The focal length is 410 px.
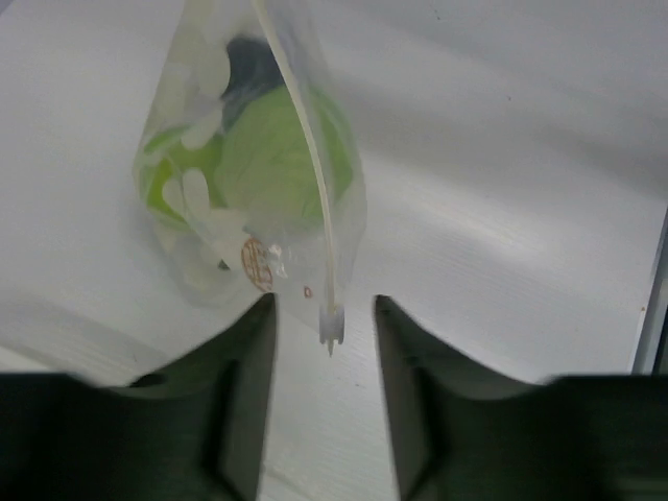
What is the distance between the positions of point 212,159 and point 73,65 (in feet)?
0.818

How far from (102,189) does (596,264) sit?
0.467 meters

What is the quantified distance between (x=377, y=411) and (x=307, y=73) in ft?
1.090

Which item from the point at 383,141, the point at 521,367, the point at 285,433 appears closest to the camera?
the point at 285,433

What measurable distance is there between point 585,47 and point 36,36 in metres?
0.586

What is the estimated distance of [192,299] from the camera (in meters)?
0.351

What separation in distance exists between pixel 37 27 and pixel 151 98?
14.7 centimetres

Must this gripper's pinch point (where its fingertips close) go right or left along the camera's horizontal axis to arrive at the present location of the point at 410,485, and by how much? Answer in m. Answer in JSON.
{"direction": "right", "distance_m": 0.018}

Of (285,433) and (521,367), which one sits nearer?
(285,433)

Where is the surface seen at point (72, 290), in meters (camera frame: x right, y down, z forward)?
(-0.226, 0.031, 0.346)

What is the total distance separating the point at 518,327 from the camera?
1.187 ft

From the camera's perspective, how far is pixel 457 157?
0.403m

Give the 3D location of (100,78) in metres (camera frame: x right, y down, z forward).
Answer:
(-0.235, -0.175, 0.402)

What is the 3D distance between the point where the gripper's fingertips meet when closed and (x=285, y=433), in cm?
22.1

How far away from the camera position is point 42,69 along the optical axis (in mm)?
400

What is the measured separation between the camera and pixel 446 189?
393 millimetres

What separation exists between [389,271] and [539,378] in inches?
6.24

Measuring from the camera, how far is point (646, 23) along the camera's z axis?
0.465m

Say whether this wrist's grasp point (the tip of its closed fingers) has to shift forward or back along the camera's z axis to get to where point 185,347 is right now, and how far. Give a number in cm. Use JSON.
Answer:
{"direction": "forward", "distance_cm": 19.1}

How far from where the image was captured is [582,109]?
428 mm

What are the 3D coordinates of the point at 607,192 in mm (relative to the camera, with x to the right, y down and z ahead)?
(273, -62, 403)

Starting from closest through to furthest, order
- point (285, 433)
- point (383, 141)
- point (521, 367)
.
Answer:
point (285, 433) < point (521, 367) < point (383, 141)

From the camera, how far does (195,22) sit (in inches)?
16.59

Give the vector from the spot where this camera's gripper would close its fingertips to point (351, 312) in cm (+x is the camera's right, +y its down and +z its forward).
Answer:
(1.6, 3.2, 20.6)

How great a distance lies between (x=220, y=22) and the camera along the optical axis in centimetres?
42.0

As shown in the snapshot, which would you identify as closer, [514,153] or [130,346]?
[130,346]

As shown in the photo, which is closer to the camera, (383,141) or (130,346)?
(130,346)
